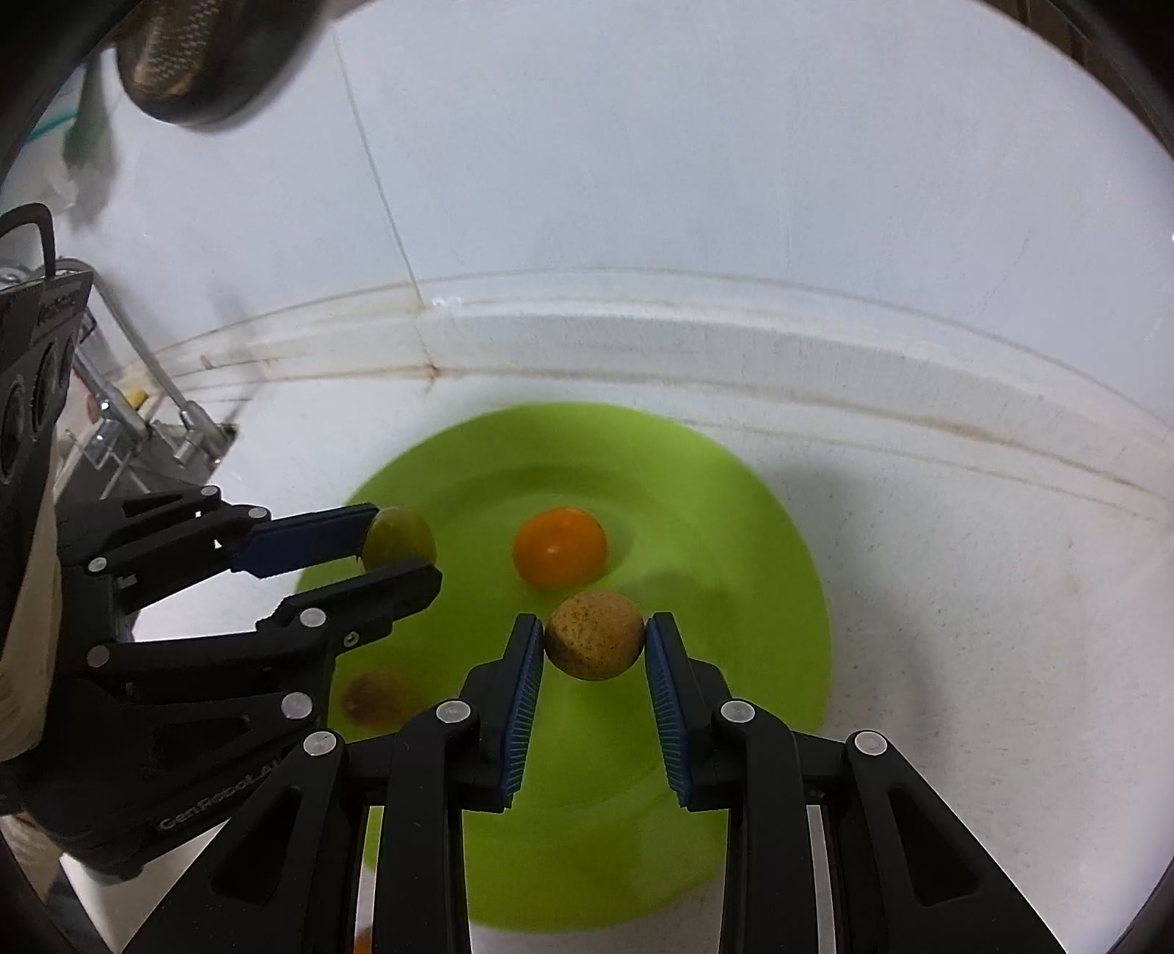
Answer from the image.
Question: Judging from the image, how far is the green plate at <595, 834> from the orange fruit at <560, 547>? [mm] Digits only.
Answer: 98

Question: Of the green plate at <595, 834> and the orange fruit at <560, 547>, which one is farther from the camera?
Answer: orange fruit

